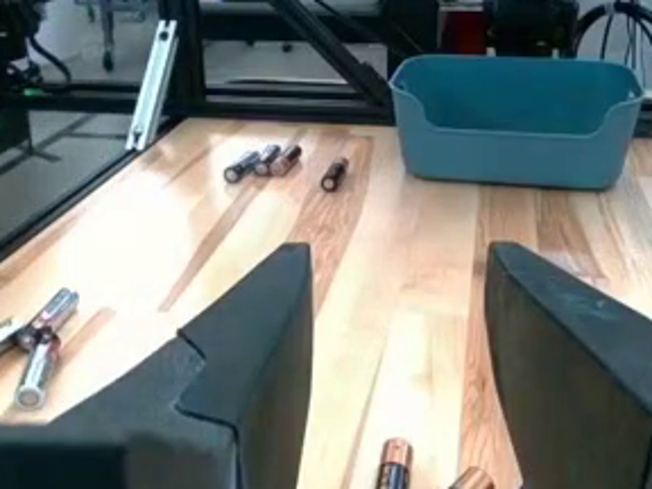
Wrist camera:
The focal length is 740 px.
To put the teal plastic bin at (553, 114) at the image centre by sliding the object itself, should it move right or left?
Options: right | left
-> left
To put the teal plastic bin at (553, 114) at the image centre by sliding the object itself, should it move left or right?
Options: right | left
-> left
